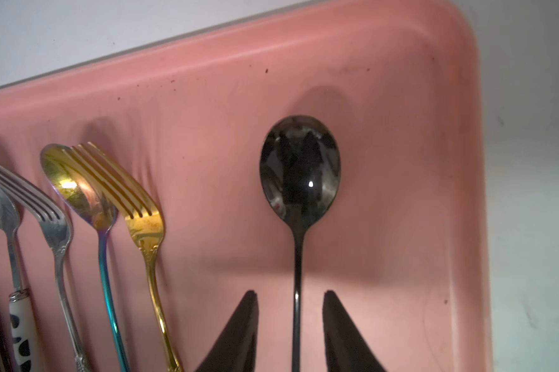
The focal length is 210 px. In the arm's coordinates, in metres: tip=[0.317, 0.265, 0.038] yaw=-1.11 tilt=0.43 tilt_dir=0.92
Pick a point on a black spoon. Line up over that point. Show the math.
Black spoon: pixel (300, 168)
Spot straight below the gripper: (299, 274)
Error right in the picture ~ 0.003 m
Error up in the picture ~ 0.056 m
Picture right, in the arm's axes = (cos(yaw), sin(yaw)) = (cos(-1.11), sin(-1.11)) = (0.445, -0.896)
Picture up, in the arm's axes = (-sin(yaw), cos(yaw)) = (0.896, 0.445)
Move = error right * picture right + error up * picture up = 0.003 * (0.445, -0.896) + 0.056 * (0.896, 0.445) = (0.052, 0.022) m
Goal = tip + move = (0.317, 0.265) + (0.052, 0.022) = (0.369, 0.287) m
Distance to move = sqrt(0.052**2 + 0.022**2) = 0.056 m
Lined up before the move (within 0.02 m)? 0.056 >= 0.02, so no
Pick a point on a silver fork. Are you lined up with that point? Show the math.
Silver fork: pixel (47, 216)
Spot straight below the gripper: (299, 274)
Error right in the picture ~ -0.179 m
Error up in the picture ~ 0.022 m
Picture right, in the arm's axes = (cos(yaw), sin(yaw)) = (cos(-1.11), sin(-1.11)) = (0.445, -0.896)
Picture up, in the arm's axes = (-sin(yaw), cos(yaw)) = (0.896, 0.445)
Move = error right * picture right + error up * picture up = -0.179 * (0.445, -0.896) + 0.022 * (0.896, 0.445) = (-0.060, 0.170) m
Goal = tip + move = (0.317, 0.265) + (-0.060, 0.170) = (0.257, 0.435) m
Distance to move = sqrt((-0.060)**2 + 0.170**2) = 0.180 m
Lined up (within 0.02 m)? 0.180 >= 0.02, so no
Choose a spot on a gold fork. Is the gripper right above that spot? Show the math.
Gold fork: pixel (143, 216)
Spot straight below the gripper: (299, 274)
Error right in the picture ~ -0.097 m
Error up in the picture ~ 0.027 m
Picture right, in the arm's axes = (cos(yaw), sin(yaw)) = (cos(-1.11), sin(-1.11)) = (0.445, -0.896)
Picture up, in the arm's axes = (-sin(yaw), cos(yaw)) = (0.896, 0.445)
Move = error right * picture right + error up * picture up = -0.097 * (0.445, -0.896) + 0.027 * (0.896, 0.445) = (-0.019, 0.099) m
Goal = tip + move = (0.317, 0.265) + (-0.019, 0.099) = (0.298, 0.364) m
Distance to move = sqrt((-0.019)**2 + 0.099**2) = 0.101 m
Lined up (within 0.02 m)? 0.101 >= 0.02, so no
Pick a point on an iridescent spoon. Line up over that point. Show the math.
Iridescent spoon: pixel (77, 191)
Spot straight below the gripper: (299, 274)
Error right in the picture ~ -0.134 m
Error up in the picture ~ 0.041 m
Picture right, in the arm's axes = (cos(yaw), sin(yaw)) = (cos(-1.11), sin(-1.11)) = (0.445, -0.896)
Picture up, in the arm's axes = (-sin(yaw), cos(yaw)) = (0.896, 0.445)
Move = error right * picture right + error up * picture up = -0.134 * (0.445, -0.896) + 0.041 * (0.896, 0.445) = (-0.023, 0.138) m
Goal = tip + move = (0.317, 0.265) + (-0.023, 0.138) = (0.294, 0.403) m
Distance to move = sqrt((-0.023)**2 + 0.138**2) = 0.140 m
Lined up before the move (within 0.02 m)? 0.140 >= 0.02, so no
